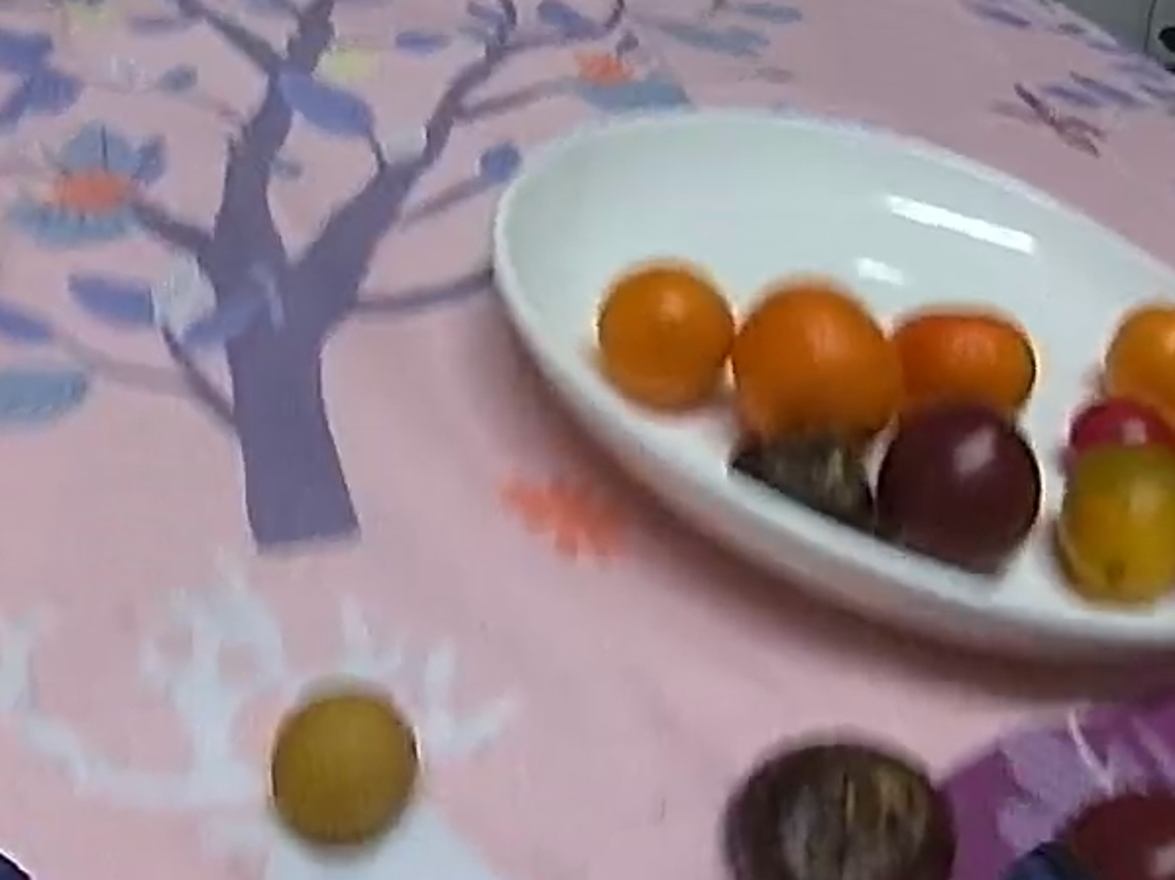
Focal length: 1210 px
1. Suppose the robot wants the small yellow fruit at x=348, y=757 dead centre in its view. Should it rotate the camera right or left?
left
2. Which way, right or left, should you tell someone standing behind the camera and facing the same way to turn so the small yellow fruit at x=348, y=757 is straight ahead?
left
